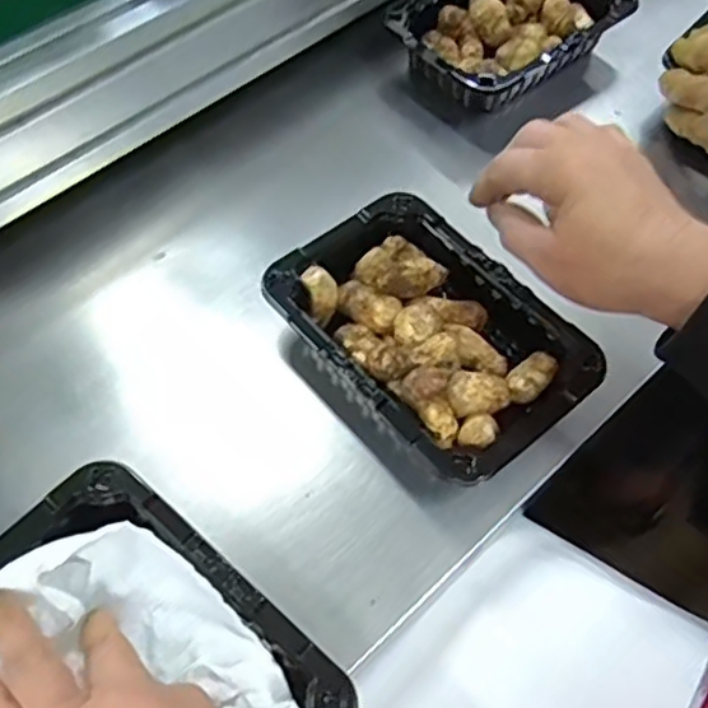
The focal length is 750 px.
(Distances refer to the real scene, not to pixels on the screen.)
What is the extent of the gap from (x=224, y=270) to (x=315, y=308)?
15.6 cm

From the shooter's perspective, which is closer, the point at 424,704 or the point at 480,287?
the point at 424,704

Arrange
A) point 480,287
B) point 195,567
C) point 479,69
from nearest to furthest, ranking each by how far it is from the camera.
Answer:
point 195,567
point 480,287
point 479,69

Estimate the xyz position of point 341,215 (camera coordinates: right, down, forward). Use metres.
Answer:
(-0.009, -0.111, 0.610)

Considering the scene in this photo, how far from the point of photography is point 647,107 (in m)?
0.594

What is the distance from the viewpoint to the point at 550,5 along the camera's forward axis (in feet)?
2.027

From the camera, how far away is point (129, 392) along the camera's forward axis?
1.813ft

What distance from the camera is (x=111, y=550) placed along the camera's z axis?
0.398 meters

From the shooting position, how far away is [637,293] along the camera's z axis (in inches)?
13.76

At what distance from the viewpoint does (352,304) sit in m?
0.473

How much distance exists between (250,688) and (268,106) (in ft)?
1.414

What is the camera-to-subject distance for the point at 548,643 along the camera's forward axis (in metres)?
0.408

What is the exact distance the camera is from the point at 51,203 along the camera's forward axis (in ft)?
1.783

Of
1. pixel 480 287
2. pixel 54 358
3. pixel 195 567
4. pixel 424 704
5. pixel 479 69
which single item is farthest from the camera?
pixel 479 69

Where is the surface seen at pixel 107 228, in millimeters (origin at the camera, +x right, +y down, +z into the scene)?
(-181, -92, 565)

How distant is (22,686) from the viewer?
12.54 inches

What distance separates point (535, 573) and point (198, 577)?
20.0 centimetres

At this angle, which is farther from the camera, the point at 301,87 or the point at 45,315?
the point at 301,87

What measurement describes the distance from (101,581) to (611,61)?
0.560m

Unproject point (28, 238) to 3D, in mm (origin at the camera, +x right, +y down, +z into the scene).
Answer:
(-226, -80, 535)

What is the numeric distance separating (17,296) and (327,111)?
272mm

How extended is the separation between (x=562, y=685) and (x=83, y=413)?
353 mm

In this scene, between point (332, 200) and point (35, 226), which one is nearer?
point (35, 226)
